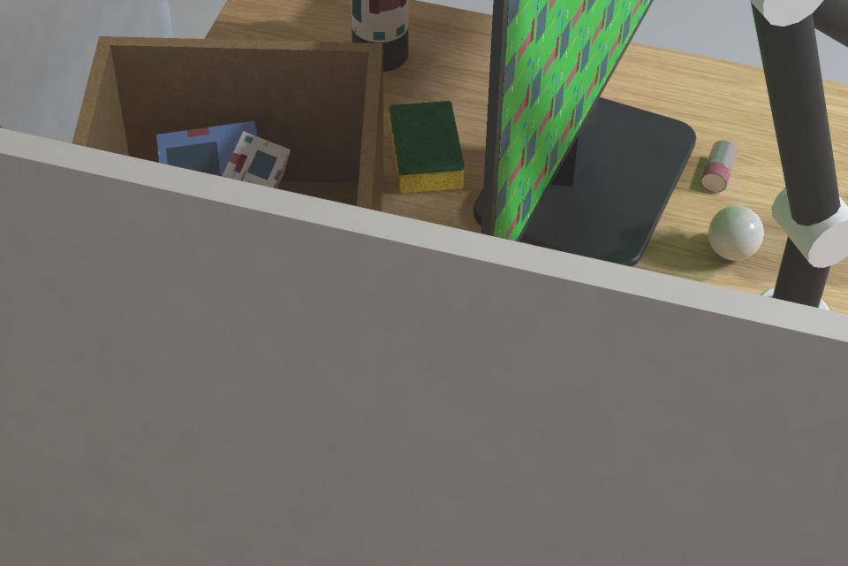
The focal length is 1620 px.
### Compute the depth of the spot at x=715, y=237 in camera coordinates. Give it in feet. Format: JSON
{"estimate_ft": 5.0}

### Distance of the sponge at pixel x=426, y=147 from camera < 9 ft? Format: JSON
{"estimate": true}

### Please tell me the depth of the battery at pixel x=719, y=166 as seen from the camera. Give it in feet. Format: JSON
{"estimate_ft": 5.2}

### Tell me the depth offset from the monitor at pixel x=557, y=113 to the spot at x=603, y=152. Give it in feet. Format: JSON
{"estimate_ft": 0.8}

### From the camera, how far is the ball at pixel x=736, y=233? Give it in feet. Format: JSON
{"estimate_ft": 4.9}

### From the camera, how far is the spot at x=64, y=324? Give it in feet. Format: JSON
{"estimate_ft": 3.5}

